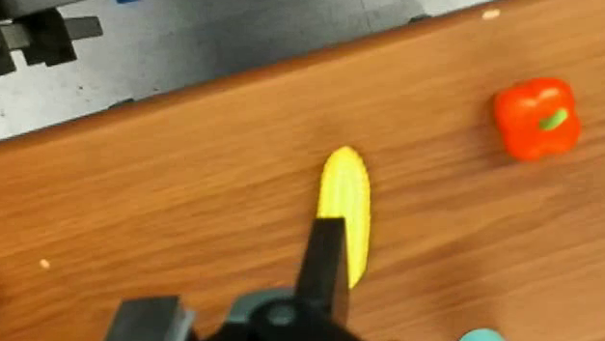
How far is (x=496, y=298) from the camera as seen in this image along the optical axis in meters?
0.471

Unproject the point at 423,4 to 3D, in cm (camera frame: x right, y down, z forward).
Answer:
(19.3, -26.7, 112.0)

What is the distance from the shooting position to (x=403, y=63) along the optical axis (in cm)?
43.3

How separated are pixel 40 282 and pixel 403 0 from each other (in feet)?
2.616

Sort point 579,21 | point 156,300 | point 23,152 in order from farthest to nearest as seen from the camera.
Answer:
point 23,152
point 579,21
point 156,300

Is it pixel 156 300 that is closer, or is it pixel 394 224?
pixel 156 300

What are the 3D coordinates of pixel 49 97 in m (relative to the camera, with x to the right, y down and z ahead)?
(-0.389, -0.115, 1.192)

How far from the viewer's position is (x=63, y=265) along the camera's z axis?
0.474 m

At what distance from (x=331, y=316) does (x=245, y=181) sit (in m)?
0.334

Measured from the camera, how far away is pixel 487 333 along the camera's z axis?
0.468 metres

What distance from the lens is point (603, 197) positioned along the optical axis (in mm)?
449

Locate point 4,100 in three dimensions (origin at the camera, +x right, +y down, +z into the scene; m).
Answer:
(-0.457, -0.109, 1.199)

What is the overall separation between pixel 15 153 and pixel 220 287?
14.6 centimetres

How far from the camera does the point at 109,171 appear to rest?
0.457m

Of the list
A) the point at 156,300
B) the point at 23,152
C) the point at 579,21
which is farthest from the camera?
the point at 23,152

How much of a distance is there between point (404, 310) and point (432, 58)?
17.0 cm

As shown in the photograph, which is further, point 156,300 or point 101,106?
point 101,106

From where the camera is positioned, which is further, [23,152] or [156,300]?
[23,152]

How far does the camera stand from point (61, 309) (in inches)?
18.97

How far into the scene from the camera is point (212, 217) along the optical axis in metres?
0.462

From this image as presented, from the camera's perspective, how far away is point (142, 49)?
1.166 m

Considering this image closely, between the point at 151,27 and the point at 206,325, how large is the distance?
76.8 cm

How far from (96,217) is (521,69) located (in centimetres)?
28.0
